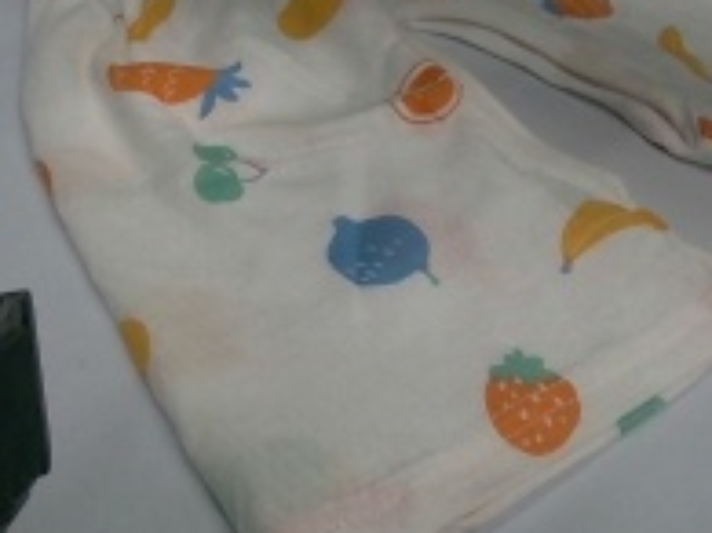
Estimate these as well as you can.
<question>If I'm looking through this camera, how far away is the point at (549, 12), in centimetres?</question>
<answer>Roughly 33.4 centimetres</answer>
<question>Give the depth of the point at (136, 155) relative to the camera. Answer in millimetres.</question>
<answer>Roughly 232 millimetres</answer>
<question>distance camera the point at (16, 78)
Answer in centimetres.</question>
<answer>Roughly 25.6 centimetres</answer>
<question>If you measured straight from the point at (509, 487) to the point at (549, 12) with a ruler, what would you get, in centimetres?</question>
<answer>Roughly 23.1 centimetres</answer>
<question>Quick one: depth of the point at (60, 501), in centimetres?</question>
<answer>Roughly 15.6 centimetres</answer>
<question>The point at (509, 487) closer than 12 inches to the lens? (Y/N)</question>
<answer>Y</answer>
